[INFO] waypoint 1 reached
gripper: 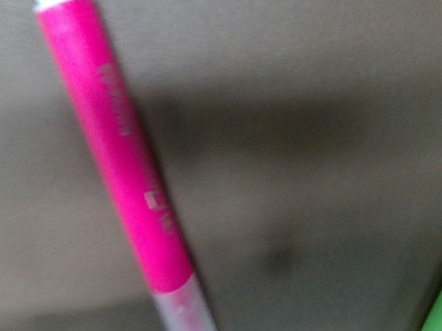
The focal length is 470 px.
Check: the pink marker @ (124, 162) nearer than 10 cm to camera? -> No.
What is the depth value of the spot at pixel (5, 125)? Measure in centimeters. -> 14.1 cm.
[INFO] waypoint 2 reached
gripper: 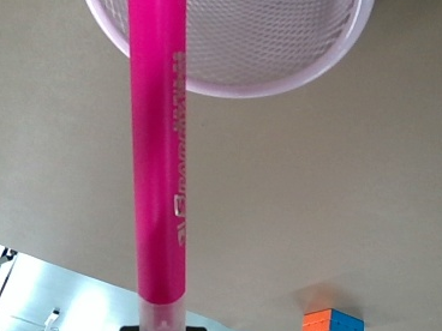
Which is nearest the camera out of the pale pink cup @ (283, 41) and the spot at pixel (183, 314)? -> The spot at pixel (183, 314).
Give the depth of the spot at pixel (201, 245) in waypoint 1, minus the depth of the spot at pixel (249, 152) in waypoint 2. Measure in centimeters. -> -20.5 cm.
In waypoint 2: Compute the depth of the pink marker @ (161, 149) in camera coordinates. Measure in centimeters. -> 10.6 cm.
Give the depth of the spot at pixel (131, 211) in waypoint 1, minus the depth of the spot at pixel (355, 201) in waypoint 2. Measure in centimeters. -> -24.7 cm.
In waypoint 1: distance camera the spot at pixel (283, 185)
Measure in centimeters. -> 15.4 cm.
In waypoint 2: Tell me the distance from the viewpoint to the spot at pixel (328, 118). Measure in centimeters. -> 31.4 cm.
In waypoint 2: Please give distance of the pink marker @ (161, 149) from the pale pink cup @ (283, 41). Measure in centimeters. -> 8.8 cm.
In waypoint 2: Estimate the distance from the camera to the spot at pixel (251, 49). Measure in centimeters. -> 17.8 cm.
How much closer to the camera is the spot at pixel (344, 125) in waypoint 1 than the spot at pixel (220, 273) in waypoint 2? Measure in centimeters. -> 43.0 cm.
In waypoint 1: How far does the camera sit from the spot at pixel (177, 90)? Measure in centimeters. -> 14.3 cm.
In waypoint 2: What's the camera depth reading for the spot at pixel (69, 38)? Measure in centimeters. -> 29.3 cm.
